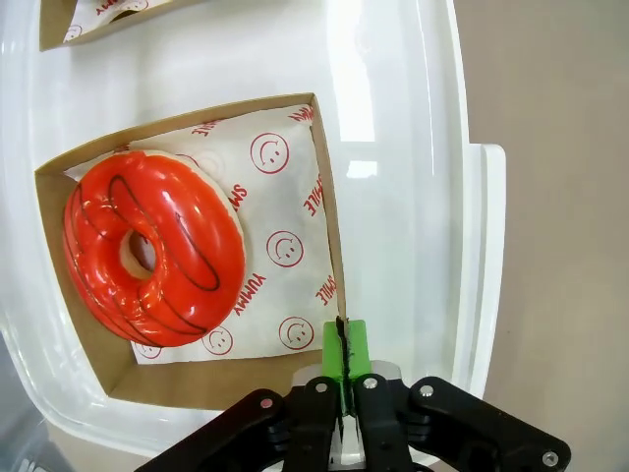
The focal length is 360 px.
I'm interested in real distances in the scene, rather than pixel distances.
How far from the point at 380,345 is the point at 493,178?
100 mm

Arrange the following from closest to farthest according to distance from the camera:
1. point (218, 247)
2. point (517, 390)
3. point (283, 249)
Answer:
1. point (218, 247)
2. point (283, 249)
3. point (517, 390)

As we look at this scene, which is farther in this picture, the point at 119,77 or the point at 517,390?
the point at 517,390

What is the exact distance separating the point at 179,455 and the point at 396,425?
0.057 m

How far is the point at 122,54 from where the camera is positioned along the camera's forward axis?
14.5cm

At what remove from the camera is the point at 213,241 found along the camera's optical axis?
135mm

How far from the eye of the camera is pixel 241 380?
6.69 inches

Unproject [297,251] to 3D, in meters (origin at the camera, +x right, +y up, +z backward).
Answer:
(-0.008, -0.005, -0.165)

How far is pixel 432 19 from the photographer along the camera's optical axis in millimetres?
133

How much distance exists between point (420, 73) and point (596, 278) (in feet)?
0.518

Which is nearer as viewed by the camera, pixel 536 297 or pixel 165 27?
pixel 165 27

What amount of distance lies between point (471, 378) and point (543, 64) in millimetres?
163

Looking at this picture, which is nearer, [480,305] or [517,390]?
[480,305]

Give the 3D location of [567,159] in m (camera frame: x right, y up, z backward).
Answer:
(0.134, 0.043, -0.152)

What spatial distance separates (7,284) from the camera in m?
0.181

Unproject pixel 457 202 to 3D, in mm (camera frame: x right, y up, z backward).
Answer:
(60, 16, -141)

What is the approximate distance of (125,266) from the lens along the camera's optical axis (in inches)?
5.67

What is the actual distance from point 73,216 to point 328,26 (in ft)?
0.472

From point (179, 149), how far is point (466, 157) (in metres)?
0.123

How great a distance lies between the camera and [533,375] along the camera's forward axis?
18.3 centimetres

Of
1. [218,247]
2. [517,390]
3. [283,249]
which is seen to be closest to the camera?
[218,247]

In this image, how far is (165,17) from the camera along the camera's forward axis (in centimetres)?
13.9

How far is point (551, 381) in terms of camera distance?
0.184 m
